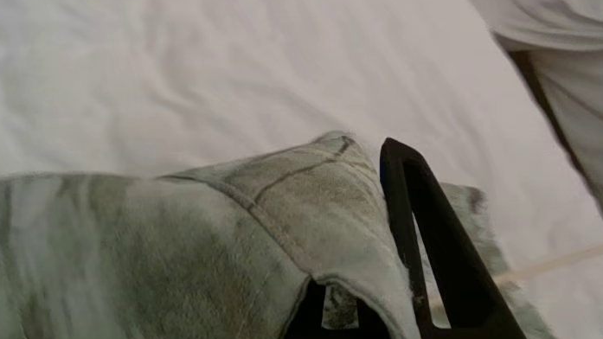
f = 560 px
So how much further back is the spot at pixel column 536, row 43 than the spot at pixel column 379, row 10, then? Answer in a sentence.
From the camera, the spot at pixel column 536, row 43 is more distant than the spot at pixel column 379, row 10 by 0.439 m.
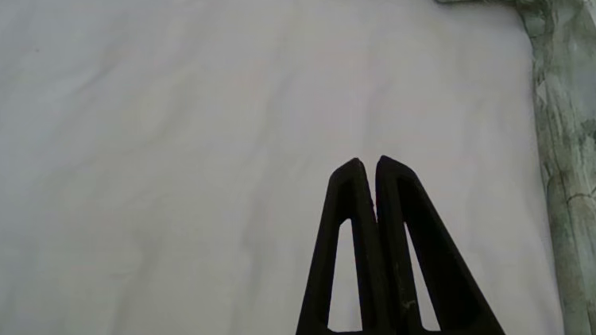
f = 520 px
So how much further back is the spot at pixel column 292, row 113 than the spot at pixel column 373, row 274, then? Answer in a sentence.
From the camera, the spot at pixel column 292, row 113 is more distant than the spot at pixel column 373, row 274 by 0.258 m.
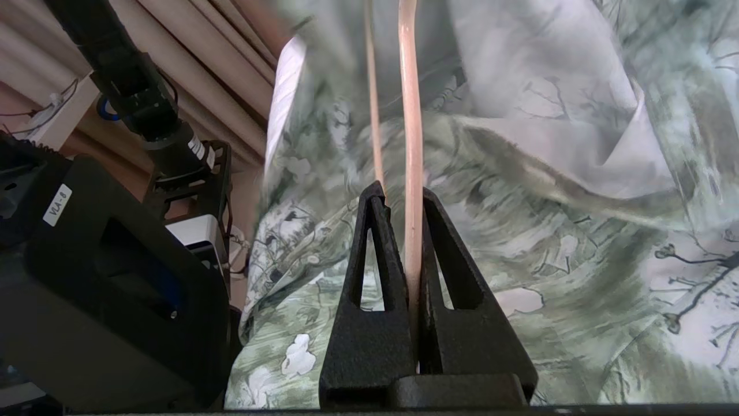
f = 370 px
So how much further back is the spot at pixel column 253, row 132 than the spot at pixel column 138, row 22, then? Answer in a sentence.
From the camera, the spot at pixel column 253, row 132 is more distant than the spot at pixel column 138, row 22 by 0.397 m.
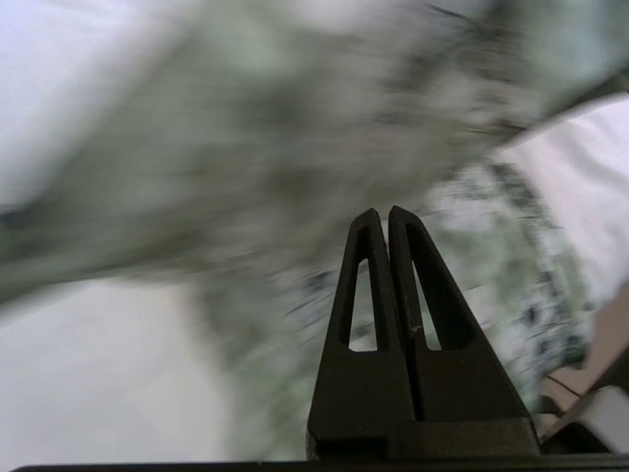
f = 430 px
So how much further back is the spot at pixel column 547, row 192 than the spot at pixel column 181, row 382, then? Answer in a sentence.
From the camera, the spot at pixel column 547, row 192 is more distant than the spot at pixel column 181, row 382 by 0.084 m.
